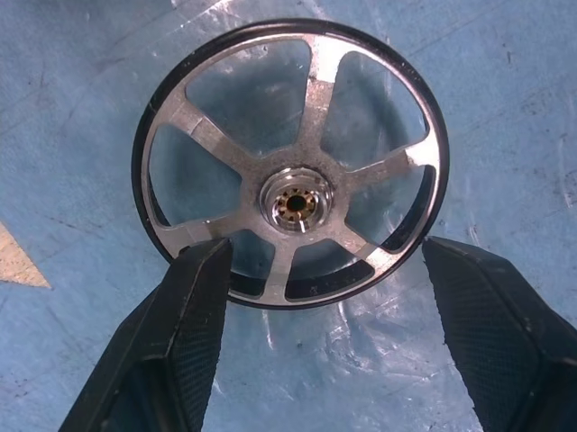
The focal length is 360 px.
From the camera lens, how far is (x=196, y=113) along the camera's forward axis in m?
0.082

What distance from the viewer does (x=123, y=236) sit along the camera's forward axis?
0.399ft

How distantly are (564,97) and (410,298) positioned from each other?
0.281ft

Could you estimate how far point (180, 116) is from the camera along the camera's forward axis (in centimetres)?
8.2

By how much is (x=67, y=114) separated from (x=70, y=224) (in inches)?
1.45

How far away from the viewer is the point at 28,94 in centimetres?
10.8

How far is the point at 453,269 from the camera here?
0.087 metres

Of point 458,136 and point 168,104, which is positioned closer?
point 168,104

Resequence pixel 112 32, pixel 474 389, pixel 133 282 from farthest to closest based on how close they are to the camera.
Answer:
pixel 133 282
pixel 112 32
pixel 474 389

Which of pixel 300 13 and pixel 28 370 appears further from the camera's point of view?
pixel 28 370

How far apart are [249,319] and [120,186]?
0.215ft

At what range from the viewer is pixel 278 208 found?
0.298ft

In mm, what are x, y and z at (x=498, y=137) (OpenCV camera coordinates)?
(70, -27, 118)

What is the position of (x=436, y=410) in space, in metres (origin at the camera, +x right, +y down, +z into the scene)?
(0.063, 0.083, 0.149)

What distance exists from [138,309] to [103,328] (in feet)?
0.258

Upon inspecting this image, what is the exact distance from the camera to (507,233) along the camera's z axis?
0.127m

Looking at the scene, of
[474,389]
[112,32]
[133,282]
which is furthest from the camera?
[133,282]

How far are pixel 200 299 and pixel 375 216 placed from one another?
0.070m

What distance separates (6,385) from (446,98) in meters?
0.196

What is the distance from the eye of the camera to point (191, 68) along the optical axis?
0.258 feet

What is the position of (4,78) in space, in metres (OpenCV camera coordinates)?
(-0.087, -0.043, 0.106)

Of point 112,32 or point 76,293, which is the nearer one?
point 112,32

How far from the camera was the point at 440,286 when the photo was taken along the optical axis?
0.312 ft
